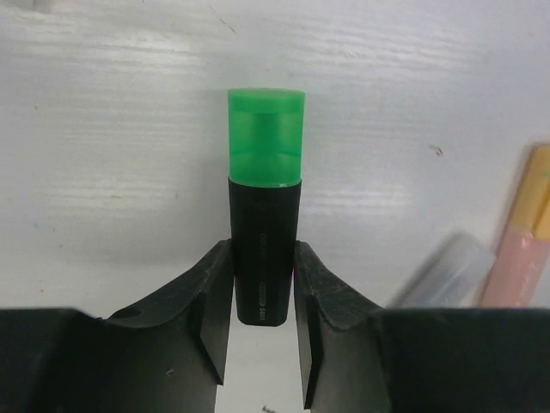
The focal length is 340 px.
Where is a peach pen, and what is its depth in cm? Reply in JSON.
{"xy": [524, 249], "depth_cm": 17.0}
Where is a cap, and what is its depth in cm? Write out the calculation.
Pixel: (266, 116)
Edge pixels: (229, 138), (302, 138)
Size in pixels = 302 - 229 = 73 px
Actual size ≈ 2.5 cm
Depth = focal length · actual size / size in pixels = 340 · 2.5 / 73 = 11.6 cm
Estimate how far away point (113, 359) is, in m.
0.044
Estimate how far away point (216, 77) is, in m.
0.137
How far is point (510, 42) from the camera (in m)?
0.142
